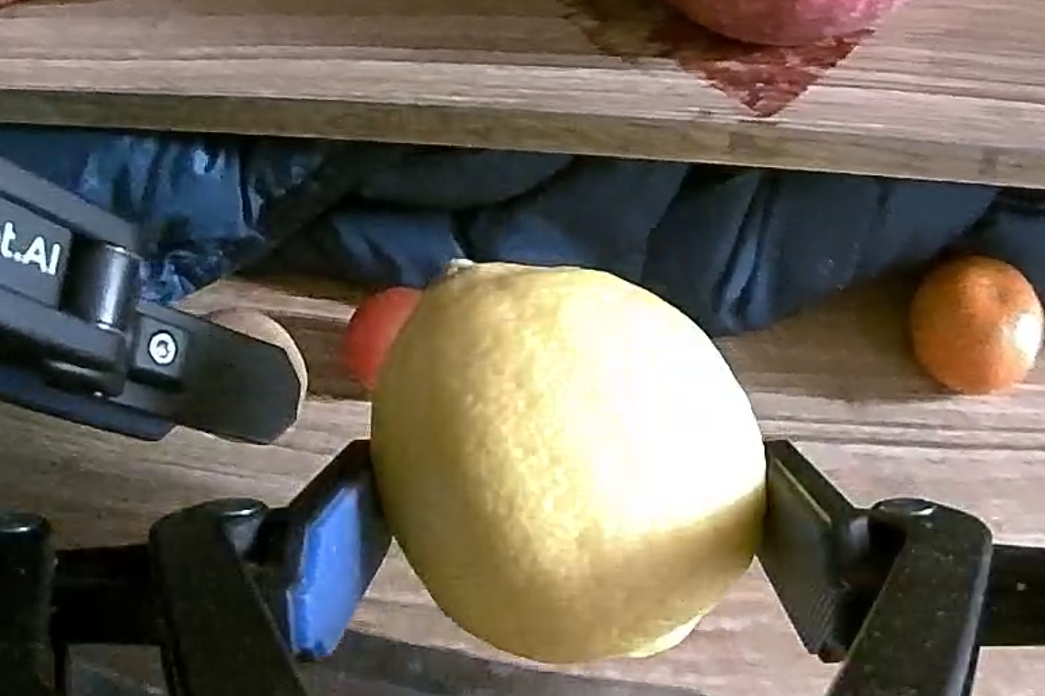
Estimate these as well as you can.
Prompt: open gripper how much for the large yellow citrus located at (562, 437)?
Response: 2.0 in

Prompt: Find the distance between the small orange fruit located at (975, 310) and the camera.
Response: 8.5 in

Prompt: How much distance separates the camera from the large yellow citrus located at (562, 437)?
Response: 4.5 in

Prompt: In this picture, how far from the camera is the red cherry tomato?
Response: 8.9 in

